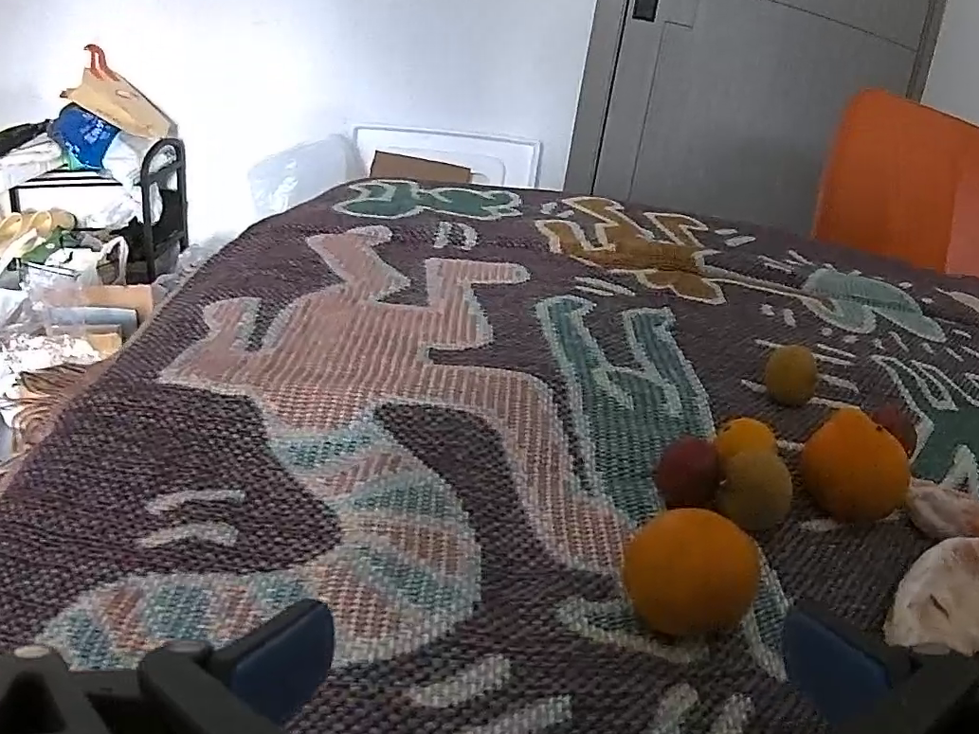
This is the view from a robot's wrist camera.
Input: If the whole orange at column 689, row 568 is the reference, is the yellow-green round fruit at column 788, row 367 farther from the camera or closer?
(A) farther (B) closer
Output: (A) farther
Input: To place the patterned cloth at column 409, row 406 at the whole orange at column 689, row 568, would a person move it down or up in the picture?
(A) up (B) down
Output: (B) down
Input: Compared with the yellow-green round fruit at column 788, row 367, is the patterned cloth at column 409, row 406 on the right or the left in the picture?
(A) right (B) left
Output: (B) left
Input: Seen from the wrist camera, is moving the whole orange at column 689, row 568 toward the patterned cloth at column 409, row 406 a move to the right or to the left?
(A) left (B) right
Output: (A) left
